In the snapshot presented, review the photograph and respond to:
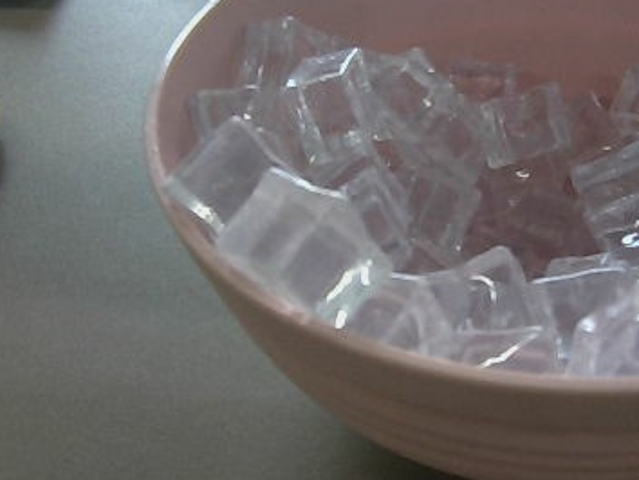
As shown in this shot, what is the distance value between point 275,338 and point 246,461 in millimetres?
94

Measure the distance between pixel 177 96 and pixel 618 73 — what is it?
149 mm

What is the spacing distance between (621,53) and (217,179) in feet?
0.52

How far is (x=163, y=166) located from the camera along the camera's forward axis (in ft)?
0.61

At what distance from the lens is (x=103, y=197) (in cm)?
34.1

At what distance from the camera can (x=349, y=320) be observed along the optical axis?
157mm

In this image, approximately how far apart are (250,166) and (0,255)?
0.17 meters

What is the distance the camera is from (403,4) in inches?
10.92

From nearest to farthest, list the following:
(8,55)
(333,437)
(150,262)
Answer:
1. (333,437)
2. (150,262)
3. (8,55)

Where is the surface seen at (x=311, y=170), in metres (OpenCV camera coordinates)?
(-0.002, -0.019, 0.227)

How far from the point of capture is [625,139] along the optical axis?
0.26 metres

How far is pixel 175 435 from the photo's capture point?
0.832ft

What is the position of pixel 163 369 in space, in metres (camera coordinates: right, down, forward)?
(-0.050, 0.041, 0.273)

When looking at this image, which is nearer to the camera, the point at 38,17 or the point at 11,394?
the point at 11,394

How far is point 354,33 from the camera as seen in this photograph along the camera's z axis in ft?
0.89

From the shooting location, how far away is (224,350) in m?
0.28

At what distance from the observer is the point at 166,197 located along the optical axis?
0.576 ft

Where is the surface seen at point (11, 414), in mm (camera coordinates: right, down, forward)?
(-95, 54, 268)

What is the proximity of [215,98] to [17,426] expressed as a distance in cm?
12.3

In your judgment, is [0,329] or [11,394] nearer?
[11,394]

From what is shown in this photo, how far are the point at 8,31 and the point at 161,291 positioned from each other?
0.22 m

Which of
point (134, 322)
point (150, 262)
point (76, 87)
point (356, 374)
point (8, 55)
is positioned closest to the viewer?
point (356, 374)

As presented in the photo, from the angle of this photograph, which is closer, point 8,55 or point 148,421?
point 148,421
